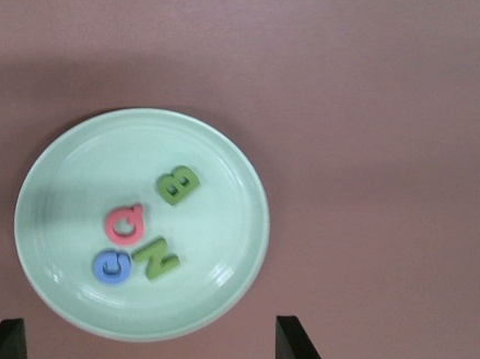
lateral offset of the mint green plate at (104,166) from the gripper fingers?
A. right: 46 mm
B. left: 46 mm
B

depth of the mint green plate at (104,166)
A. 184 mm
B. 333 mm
B

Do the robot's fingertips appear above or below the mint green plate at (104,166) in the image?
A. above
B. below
B

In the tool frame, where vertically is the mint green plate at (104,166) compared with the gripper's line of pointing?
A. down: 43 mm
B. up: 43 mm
B

